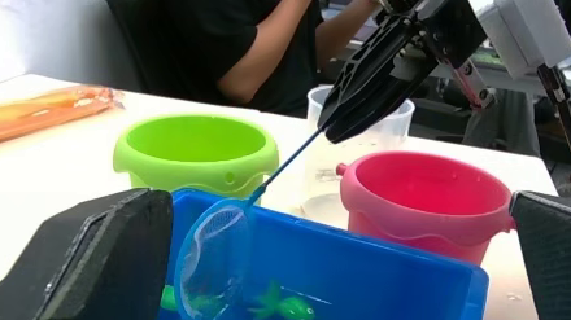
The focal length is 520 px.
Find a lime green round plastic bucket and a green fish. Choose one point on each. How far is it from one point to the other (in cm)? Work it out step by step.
Lime green round plastic bucket: pixel (195, 165), depth ≈ 31.7 cm
Green fish: pixel (293, 307), depth ≈ 32.3 cm
Difference in the image plane ≈ 10.7 cm
Depth difference = 32.3 - 31.7 = 0.6 cm
Straight-line distance = sqrt(difference in the image plane^2 + depth difference^2) = sqrt(10.7^2 + 0.6^2) = 10.7 cm
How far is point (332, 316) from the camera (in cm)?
31.8
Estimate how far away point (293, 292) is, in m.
0.321
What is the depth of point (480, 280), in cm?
27.8
